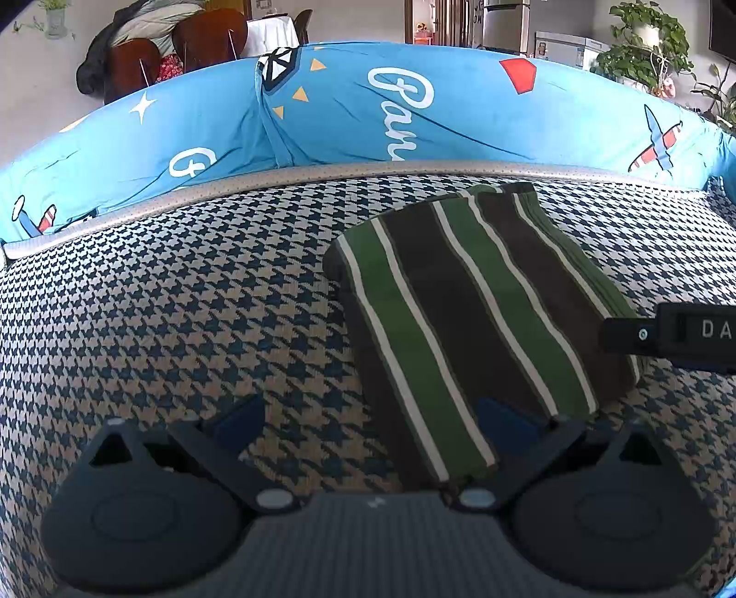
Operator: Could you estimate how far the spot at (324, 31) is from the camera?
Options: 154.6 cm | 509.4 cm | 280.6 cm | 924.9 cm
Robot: 280.6 cm
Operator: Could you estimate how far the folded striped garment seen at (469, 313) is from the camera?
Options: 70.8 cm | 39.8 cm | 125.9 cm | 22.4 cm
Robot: 22.4 cm
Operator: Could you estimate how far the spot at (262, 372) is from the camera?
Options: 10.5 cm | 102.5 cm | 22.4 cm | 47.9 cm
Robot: 22.4 cm
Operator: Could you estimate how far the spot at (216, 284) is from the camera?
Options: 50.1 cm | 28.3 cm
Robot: 28.3 cm
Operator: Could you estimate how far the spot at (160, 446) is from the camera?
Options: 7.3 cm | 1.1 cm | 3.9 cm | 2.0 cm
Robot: 7.3 cm
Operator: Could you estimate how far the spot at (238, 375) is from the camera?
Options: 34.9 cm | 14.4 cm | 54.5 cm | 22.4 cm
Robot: 22.4 cm
